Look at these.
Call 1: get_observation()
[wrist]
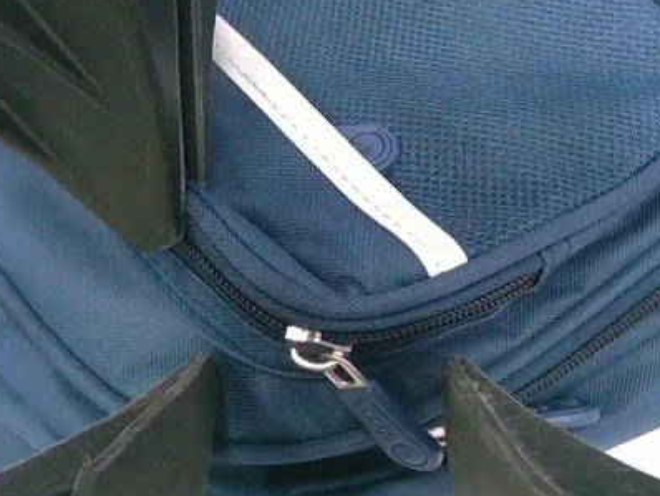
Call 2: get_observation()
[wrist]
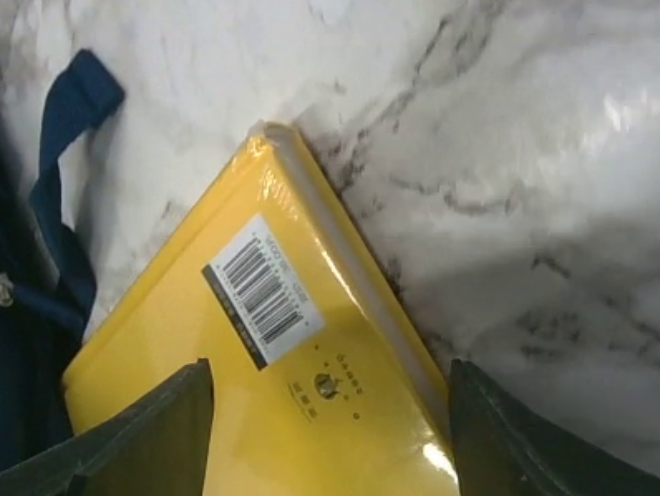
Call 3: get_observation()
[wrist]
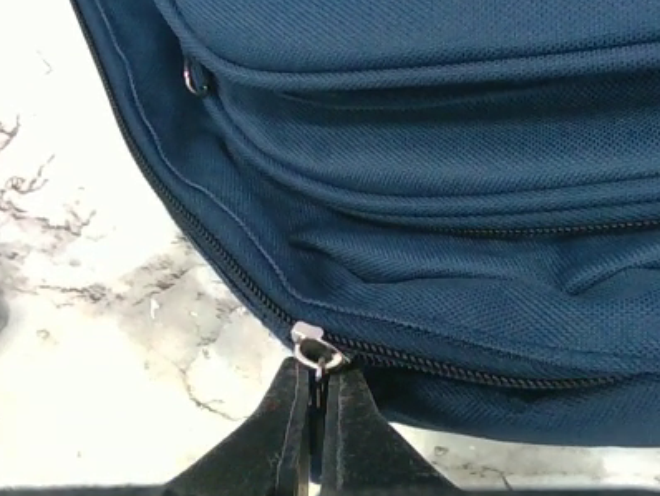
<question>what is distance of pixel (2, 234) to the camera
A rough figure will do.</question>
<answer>roughly 26 centimetres</answer>
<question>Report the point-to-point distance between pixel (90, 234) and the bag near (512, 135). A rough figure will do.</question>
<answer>roughly 17 centimetres</answer>
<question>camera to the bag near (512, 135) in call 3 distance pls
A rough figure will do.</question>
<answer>roughly 14 centimetres</answer>
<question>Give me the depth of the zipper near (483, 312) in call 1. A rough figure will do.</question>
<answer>roughly 14 centimetres</answer>
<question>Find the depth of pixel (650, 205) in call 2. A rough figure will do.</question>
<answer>roughly 11 centimetres</answer>
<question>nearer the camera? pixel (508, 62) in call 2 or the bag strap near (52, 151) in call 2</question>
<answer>pixel (508, 62) in call 2</answer>
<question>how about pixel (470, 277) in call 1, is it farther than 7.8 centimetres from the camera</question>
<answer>yes</answer>
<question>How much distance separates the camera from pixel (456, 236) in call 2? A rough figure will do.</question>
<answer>roughly 14 centimetres</answer>
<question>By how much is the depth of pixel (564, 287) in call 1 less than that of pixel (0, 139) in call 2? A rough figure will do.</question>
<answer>14 centimetres</answer>
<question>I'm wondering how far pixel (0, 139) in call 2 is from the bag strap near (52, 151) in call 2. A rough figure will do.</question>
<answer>roughly 8 centimetres</answer>
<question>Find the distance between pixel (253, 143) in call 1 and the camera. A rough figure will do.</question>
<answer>roughly 15 centimetres</answer>
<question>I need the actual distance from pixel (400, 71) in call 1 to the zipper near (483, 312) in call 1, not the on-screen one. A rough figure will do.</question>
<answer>roughly 6 centimetres</answer>
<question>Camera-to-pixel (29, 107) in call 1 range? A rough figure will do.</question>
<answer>roughly 12 centimetres</answer>
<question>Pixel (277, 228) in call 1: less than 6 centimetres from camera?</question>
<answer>no</answer>
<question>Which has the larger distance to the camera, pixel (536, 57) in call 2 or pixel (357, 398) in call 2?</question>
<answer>pixel (357, 398) in call 2</answer>
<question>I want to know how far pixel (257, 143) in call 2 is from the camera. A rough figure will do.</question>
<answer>roughly 15 centimetres</answer>
